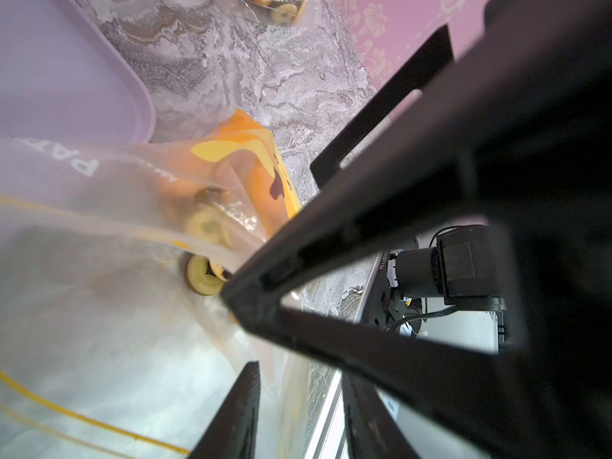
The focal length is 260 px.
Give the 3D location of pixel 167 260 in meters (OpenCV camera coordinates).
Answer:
(-0.095, 0.020, 0.175)

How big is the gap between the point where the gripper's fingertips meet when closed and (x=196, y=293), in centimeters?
11.8

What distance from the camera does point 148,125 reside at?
17.0cm

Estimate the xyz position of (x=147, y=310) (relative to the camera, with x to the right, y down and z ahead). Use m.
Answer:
(-0.100, 0.048, 0.162)

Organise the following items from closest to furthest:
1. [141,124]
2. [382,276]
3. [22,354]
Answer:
[22,354] < [141,124] < [382,276]

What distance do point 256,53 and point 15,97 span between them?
0.669 ft

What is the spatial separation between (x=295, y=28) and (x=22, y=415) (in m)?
0.403

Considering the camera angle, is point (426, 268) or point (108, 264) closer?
point (108, 264)

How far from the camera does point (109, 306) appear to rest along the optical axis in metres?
0.148

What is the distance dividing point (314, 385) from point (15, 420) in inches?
7.95

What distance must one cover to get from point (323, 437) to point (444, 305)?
0.211 m

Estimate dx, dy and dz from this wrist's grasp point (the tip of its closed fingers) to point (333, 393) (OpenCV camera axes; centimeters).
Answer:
(2.9, 10.6, 16.8)

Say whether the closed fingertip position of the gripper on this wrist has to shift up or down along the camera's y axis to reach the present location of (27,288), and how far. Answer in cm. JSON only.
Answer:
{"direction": "up", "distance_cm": 2.1}

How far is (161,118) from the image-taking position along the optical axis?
18.8 centimetres

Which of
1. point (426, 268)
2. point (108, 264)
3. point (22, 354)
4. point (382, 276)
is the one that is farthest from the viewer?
point (382, 276)

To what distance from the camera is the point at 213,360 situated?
18.5 centimetres

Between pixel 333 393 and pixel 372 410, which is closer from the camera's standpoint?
pixel 372 410

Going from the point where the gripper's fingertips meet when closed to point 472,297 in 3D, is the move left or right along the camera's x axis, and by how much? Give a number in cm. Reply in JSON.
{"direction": "right", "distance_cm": 18.3}

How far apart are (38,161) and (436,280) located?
365 millimetres

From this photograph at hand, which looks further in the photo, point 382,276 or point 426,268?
point 382,276

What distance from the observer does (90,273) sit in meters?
0.145

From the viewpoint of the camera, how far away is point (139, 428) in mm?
149

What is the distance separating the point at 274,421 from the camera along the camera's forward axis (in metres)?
0.211

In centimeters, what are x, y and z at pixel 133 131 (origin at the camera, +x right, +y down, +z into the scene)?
(-11.6, -6.2, 17.0)

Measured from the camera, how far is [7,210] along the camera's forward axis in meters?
0.124

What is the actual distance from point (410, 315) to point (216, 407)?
0.945ft

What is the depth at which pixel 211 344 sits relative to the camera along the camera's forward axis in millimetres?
186
